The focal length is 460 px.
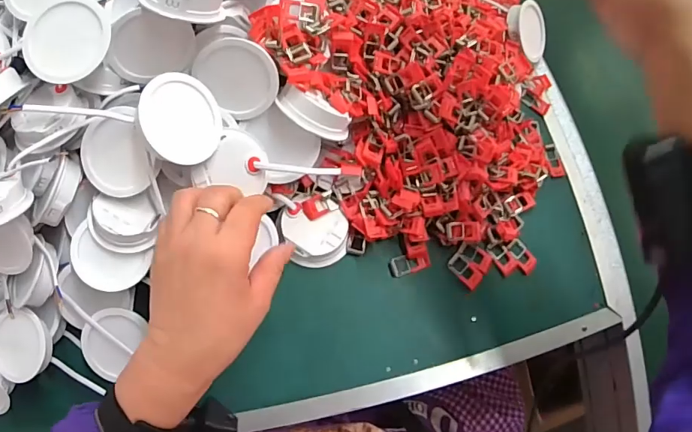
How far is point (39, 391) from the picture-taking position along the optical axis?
35.8cm

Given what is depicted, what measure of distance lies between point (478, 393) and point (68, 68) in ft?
1.767

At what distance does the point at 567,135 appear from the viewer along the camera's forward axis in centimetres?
48.0

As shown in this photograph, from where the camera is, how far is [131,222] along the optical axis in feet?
1.116

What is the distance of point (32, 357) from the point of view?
326mm

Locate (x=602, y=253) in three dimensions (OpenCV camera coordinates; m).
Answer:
(0.281, 0.034, 0.443)

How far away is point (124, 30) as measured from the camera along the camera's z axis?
30.8cm

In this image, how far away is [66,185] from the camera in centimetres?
32.7

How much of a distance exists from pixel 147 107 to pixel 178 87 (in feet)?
0.106

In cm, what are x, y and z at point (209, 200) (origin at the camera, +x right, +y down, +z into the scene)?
(-8.8, -1.1, 28.9)

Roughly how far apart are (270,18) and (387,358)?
314 millimetres

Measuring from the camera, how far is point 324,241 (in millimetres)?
405

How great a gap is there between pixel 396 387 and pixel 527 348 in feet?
0.452

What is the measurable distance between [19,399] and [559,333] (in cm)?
55.7

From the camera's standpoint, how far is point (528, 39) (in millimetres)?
466

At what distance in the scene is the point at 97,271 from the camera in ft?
1.121

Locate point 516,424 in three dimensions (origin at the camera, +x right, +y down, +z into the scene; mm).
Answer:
(215, 244, 490)
